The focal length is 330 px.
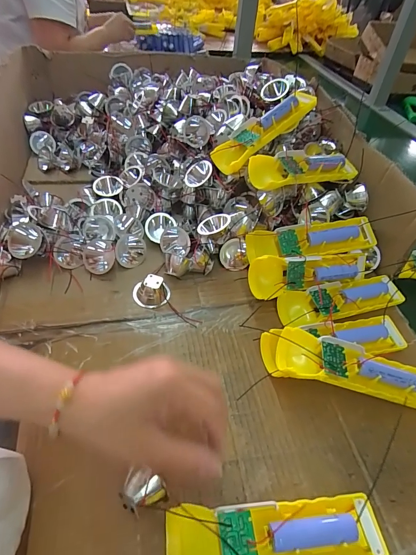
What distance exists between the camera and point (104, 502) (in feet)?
0.909

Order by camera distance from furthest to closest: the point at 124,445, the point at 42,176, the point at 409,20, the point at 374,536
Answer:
the point at 409,20
the point at 42,176
the point at 374,536
the point at 124,445

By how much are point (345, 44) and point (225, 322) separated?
893 mm

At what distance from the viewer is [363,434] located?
0.315m

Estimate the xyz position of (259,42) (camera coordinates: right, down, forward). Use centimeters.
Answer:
(16.0, -73.3, 103.1)

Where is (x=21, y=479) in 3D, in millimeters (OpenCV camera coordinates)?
(-143, 154, 256)

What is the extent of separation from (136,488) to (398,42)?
928mm

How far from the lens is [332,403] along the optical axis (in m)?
0.334

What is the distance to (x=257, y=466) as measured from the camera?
11.72 inches

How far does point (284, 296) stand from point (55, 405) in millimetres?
268

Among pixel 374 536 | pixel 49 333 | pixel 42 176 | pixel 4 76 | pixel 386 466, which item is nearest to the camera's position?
pixel 374 536

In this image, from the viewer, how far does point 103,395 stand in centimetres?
23.4

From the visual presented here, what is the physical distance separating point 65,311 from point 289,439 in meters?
0.268

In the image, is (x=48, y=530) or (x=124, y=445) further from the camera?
(x=48, y=530)

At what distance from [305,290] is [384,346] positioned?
3.96 inches

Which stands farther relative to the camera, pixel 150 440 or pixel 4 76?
pixel 4 76

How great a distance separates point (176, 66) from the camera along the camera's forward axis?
602 millimetres

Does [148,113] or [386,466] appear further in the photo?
[148,113]

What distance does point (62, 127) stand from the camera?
569 mm

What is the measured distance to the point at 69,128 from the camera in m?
0.574

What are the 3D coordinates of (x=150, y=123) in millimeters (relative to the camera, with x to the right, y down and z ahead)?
(-94, -249, 535)

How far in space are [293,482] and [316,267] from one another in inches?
8.62

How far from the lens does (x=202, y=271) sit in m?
0.429
